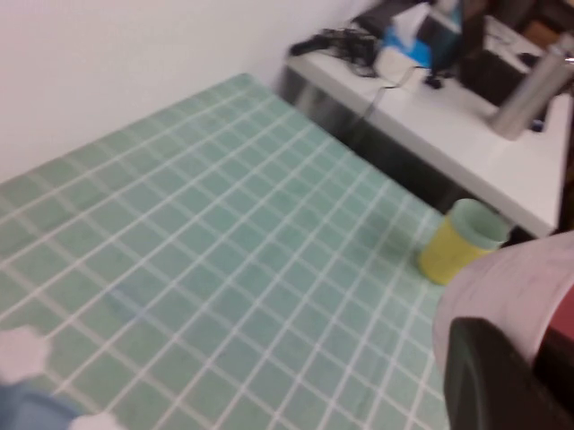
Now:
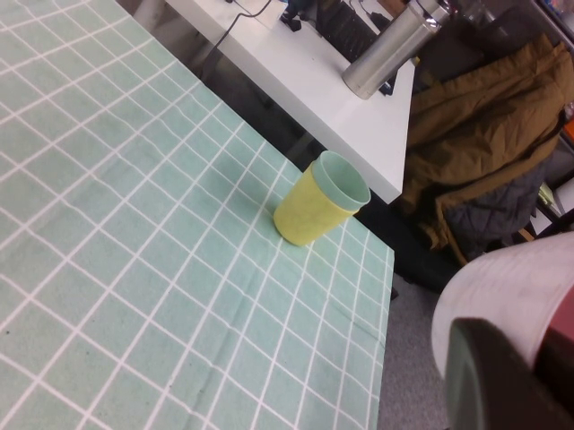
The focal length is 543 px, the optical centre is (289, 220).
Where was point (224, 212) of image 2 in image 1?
[374, 259]
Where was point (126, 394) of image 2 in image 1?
[304, 400]
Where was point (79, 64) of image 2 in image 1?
[259, 155]
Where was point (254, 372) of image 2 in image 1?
[404, 391]
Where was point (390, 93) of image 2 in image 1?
[540, 130]
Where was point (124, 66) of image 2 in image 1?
[291, 150]
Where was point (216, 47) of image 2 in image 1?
[364, 117]
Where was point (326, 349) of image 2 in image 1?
hidden
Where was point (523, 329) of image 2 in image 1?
on the gripper
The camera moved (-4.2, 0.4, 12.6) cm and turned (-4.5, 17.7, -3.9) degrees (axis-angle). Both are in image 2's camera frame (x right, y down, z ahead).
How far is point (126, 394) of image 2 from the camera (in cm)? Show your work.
Match in image 1: (304, 400)
Lens distortion: small
Without the rotation = (304, 400) rotated by (4.5, -17.7, 3.9) degrees = (122, 355)
Parallax in y = 355 - 394 = -39 px
Pixels from centre = 355 - 220 = 135 px
Depth = (focal length * move down - pixels from centre * move ahead) / parallax = (543 * 0.4 - 135 * 12.6) / (-39) = (217.2 - 1701) / (-39) = -1483.8 / (-39) = 38.0 cm
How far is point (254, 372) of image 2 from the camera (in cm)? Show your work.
Match in image 1: (404, 391)
Lens distortion: small
Without the rotation = (404, 391) rotated by (4.5, -17.7, 3.9) degrees = (224, 344)
Parallax in x = 224 - 254 = -30 px
Pixels from centre = 224 - 289 = -65 px
Depth = (focal length * move right - pixels from centre * move ahead) / parallax = (543 * (-4.2) - (-65) * 12.6) / (-30) = (-2280.6 - (-819)) / (-30) = -1461.6 / (-30) = 48.7 cm
